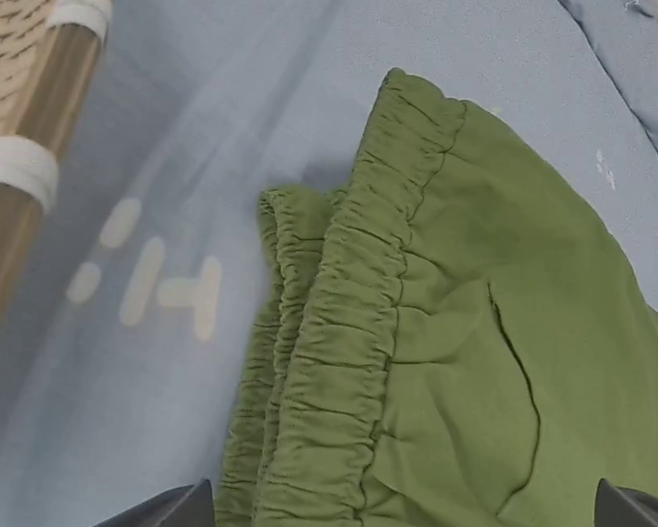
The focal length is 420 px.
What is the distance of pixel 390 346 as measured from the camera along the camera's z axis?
0.411 ft

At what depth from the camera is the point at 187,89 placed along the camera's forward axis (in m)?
0.144

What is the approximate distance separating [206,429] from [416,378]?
2.66 inches

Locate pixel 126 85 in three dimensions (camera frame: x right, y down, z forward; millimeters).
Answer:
(-69, -59, 132)

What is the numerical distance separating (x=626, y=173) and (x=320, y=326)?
1.590ft

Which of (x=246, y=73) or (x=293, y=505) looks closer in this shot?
(x=293, y=505)

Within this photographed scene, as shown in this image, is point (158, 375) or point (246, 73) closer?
point (158, 375)

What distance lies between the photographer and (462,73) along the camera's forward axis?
25.1cm

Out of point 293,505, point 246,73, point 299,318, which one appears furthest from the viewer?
point 246,73

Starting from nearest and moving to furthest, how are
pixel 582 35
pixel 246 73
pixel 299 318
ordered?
pixel 299 318, pixel 246 73, pixel 582 35

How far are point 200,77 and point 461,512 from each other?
0.589 feet

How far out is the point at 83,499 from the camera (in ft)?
0.329

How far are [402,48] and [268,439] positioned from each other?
8.26 inches

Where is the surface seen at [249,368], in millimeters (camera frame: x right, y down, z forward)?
(-26, 33, 133)

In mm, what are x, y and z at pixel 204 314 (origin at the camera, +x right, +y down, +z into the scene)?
(-40, 16, 132)

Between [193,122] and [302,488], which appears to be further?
[193,122]

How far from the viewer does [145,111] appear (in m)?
0.134

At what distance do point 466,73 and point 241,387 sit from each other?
0.236m

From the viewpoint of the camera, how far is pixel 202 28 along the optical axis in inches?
5.99

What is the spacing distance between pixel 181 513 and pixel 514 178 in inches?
6.19

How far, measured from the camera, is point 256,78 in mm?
162

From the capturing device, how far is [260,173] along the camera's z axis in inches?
6.09

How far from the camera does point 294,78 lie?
0.567 feet
